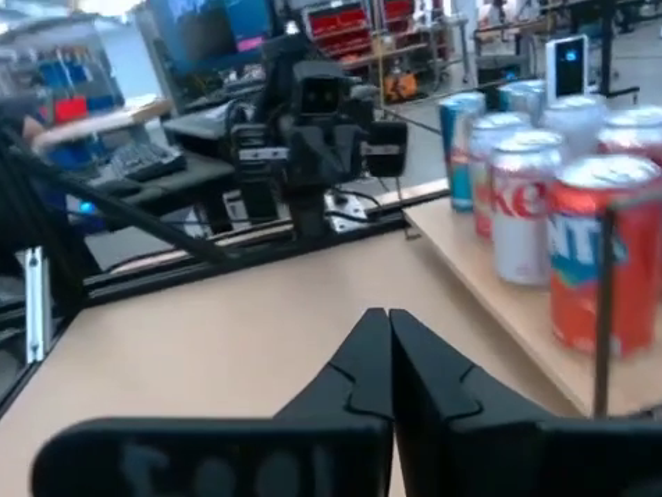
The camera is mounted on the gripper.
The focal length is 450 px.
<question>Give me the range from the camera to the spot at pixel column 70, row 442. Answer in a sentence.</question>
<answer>In camera coordinates, the spot at pixel column 70, row 442 has a depth of 3.4 cm.</answer>
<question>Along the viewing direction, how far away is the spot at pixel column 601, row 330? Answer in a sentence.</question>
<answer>The camera sees the spot at pixel column 601, row 330 at a depth of 23.3 cm.</answer>
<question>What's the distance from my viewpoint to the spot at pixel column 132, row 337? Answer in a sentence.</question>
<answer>Along the camera's viewing axis, the spot at pixel column 132, row 337 is 58.5 cm out.</answer>
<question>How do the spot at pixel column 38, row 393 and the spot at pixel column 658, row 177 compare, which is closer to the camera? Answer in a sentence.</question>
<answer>Weighing the spot at pixel column 38, row 393 against the spot at pixel column 658, row 177 for camera distance, the nearer is the spot at pixel column 658, row 177.</answer>
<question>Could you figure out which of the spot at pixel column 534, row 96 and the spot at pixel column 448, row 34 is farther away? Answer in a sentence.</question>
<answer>Between the spot at pixel column 448, row 34 and the spot at pixel column 534, row 96, the one that lies farther from the camera is the spot at pixel column 448, row 34.</answer>
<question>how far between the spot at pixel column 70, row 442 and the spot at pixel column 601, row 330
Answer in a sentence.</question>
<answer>Between the spot at pixel column 70, row 442 and the spot at pixel column 601, row 330, the distance is 25.9 cm.</answer>
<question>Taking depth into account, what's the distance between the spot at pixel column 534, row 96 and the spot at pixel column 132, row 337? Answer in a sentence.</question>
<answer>The distance separating the spot at pixel column 534, row 96 and the spot at pixel column 132, row 337 is roughly 56.0 cm.</answer>
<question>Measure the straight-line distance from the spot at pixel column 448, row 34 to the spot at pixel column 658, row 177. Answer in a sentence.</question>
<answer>Going straight from the spot at pixel column 448, row 34 to the spot at pixel column 658, row 177 covers 471.6 cm.</answer>
